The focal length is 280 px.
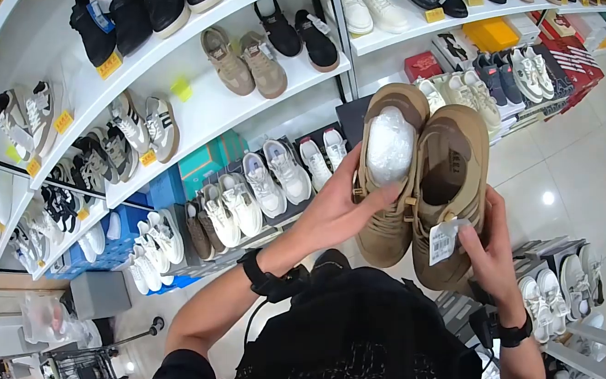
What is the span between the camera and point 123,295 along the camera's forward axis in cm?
169.8

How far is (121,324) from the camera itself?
5.327ft

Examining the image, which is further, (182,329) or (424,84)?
(424,84)

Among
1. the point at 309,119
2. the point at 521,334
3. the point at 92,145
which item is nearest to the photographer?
the point at 521,334

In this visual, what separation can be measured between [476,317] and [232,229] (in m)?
0.914

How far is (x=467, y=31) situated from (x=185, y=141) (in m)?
1.528

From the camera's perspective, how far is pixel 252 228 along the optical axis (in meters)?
1.072

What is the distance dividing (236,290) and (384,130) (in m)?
0.272

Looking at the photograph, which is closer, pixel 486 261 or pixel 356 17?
pixel 486 261

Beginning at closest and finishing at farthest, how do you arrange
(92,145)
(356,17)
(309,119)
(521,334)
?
(521,334) < (356,17) < (92,145) < (309,119)

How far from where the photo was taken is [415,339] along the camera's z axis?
25.0cm

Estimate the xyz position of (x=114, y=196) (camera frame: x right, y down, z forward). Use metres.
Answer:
(-0.788, 0.013, 0.987)

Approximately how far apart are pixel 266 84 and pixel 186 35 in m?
0.344

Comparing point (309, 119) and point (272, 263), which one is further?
point (309, 119)

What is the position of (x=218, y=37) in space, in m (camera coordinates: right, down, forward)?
(-0.294, -0.520, 0.831)

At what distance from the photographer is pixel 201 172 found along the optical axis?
3.863ft

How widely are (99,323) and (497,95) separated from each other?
2.874 meters

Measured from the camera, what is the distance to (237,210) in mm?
1045

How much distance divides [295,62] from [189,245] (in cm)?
91.6

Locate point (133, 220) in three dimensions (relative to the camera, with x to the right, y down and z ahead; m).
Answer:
(-0.951, 0.150, 1.369)

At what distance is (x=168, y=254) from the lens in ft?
3.746

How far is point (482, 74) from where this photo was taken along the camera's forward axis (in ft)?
3.181

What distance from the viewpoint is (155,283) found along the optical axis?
1.299 metres
